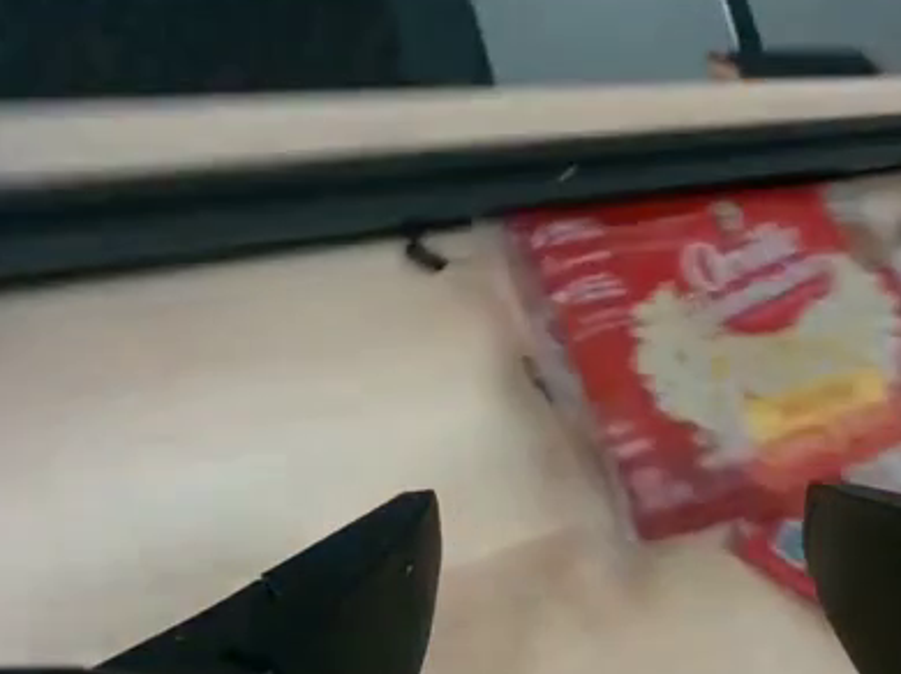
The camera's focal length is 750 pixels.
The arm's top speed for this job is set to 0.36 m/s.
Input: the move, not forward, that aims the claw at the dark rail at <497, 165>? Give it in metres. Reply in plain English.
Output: Relative to where the gripper currently aims, the dark rail at <497, 165> lies 0.028 metres left and 0.042 metres up.
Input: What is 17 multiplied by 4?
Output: 68
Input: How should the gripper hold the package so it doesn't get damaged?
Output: Gently, by its sides, without squeezing hard.
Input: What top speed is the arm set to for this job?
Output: 0.36 m/s
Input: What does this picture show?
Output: A slightly blurry close view of a pale surface with a red printed food package lying under a dark horizontal bar, and black gripper fingers at the bottom edge.
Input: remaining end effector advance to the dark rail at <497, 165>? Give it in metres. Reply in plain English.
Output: The forward distance from the fingertips along the tool axis to the dark rail at <497, 165> is 0.155 metres.
